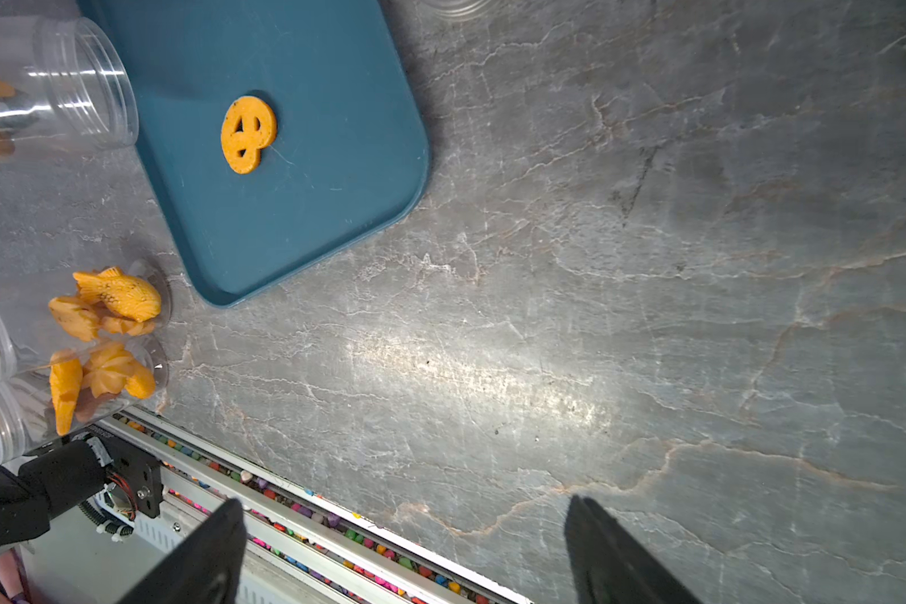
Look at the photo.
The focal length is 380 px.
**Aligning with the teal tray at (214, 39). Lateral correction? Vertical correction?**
left by 13.2 cm / up by 12.3 cm

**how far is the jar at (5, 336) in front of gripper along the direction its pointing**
14.9 cm

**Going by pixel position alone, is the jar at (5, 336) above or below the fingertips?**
above

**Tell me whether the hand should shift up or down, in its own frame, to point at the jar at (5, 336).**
down

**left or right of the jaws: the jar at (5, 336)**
left

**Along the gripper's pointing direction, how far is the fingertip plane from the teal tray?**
24.5 cm

